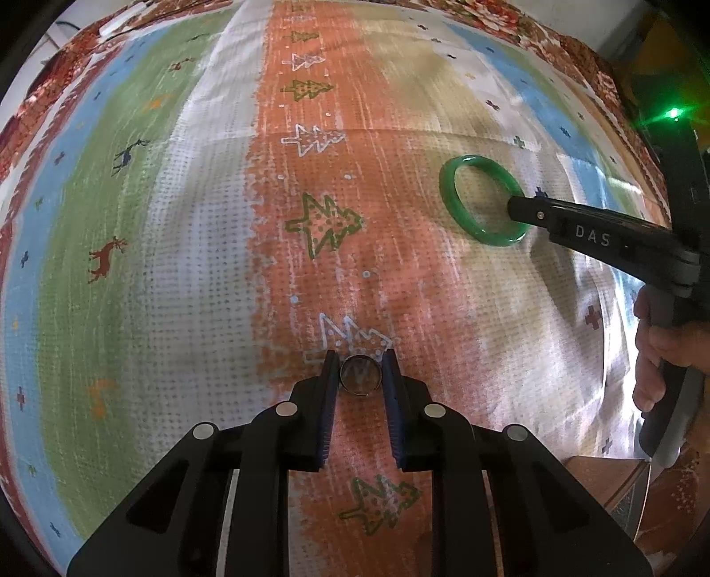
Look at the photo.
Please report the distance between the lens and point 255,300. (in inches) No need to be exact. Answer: 5
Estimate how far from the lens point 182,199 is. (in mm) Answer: 129
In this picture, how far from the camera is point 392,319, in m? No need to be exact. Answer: 0.14
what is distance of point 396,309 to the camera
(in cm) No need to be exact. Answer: 14
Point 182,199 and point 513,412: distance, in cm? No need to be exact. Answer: 23
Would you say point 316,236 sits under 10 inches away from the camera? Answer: yes
